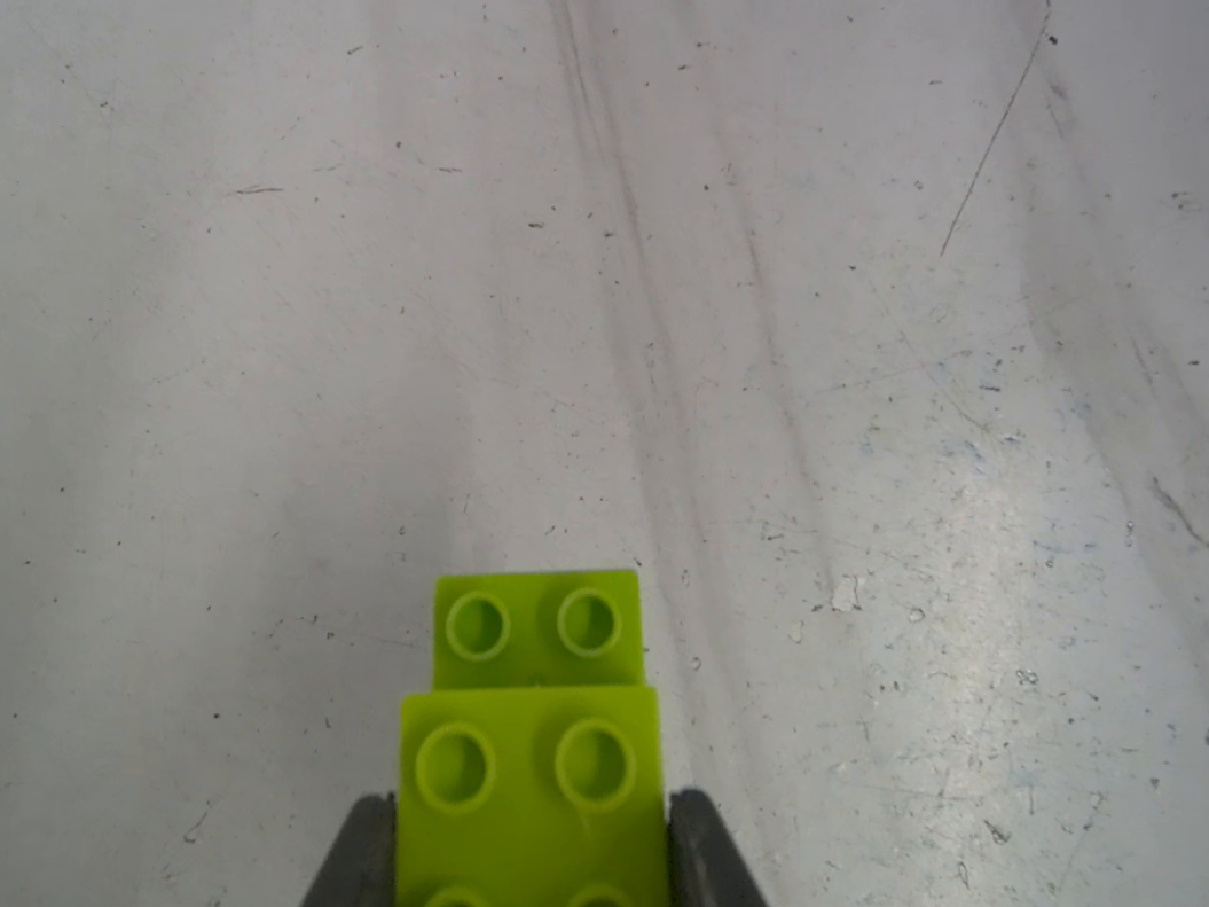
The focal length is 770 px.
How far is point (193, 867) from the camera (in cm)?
17.7
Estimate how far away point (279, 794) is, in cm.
18.0
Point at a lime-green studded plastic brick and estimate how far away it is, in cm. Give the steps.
Pixel: (531, 786)
Endpoints: (398, 823), (664, 823)
Size in pixels = 664 - 398 = 266 px
True size ~ 2.8 cm
Depth = focal length * true size / size in pixels = 770 * 2.8 / 266 = 8.1 cm
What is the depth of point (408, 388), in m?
0.197
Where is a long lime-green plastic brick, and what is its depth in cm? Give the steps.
Pixel: (524, 628)
Endpoints: (435, 632), (639, 627)
Size in pixels = sqrt((639 - 435)**2 + (632 - 627)**2) = 204 px
True size ~ 2.5 cm
Depth = focal length * true size / size in pixels = 770 * 2.5 / 204 = 9.4 cm
